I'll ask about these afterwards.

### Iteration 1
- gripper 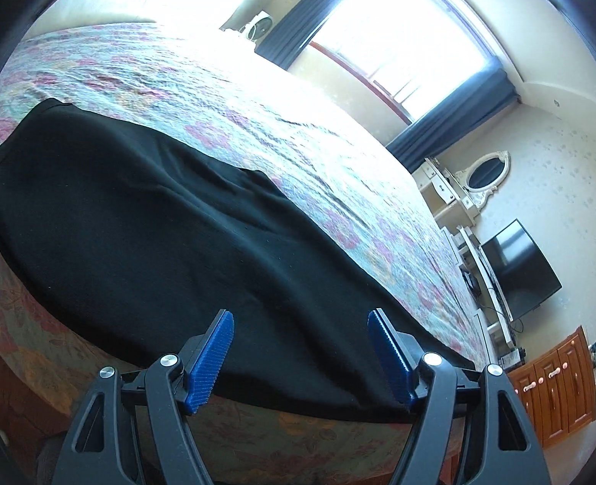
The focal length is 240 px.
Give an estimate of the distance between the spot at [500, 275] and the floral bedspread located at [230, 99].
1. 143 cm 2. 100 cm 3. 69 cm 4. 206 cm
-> 4.
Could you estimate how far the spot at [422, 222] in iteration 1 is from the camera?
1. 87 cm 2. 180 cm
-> 1.

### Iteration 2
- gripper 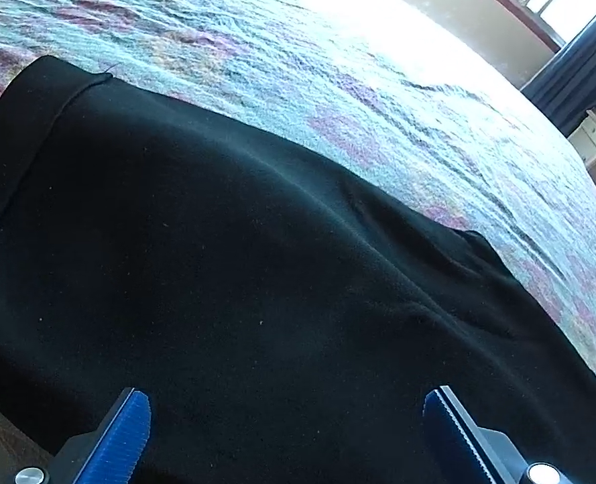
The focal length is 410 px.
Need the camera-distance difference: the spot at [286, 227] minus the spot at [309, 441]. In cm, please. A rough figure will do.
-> 4 cm
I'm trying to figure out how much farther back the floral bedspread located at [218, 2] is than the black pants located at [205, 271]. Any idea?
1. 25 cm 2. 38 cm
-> 1.

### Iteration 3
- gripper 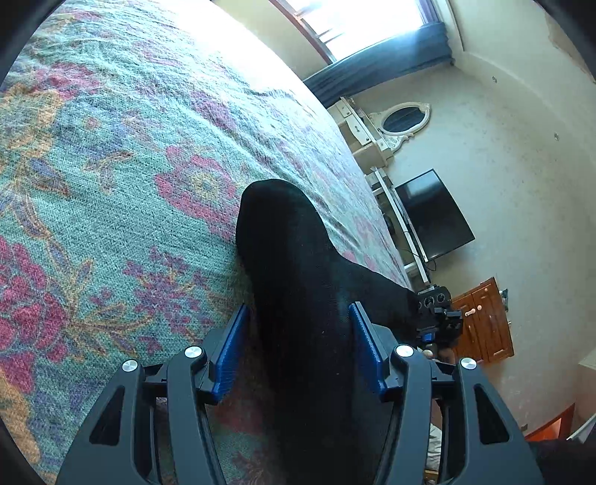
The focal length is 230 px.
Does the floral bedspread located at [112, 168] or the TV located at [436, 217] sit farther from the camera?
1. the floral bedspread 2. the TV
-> 2.
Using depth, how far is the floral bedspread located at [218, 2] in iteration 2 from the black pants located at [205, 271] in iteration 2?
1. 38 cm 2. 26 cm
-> 1.
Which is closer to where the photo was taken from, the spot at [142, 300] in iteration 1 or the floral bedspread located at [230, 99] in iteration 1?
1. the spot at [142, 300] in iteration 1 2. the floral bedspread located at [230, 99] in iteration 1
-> 1.
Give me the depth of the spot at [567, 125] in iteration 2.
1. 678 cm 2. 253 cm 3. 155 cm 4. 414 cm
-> 2.
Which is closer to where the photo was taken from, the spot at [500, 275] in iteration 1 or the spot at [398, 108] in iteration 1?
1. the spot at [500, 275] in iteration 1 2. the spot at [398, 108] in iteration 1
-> 1.
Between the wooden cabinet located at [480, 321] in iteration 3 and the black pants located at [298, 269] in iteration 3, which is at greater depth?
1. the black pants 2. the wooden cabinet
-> 2.
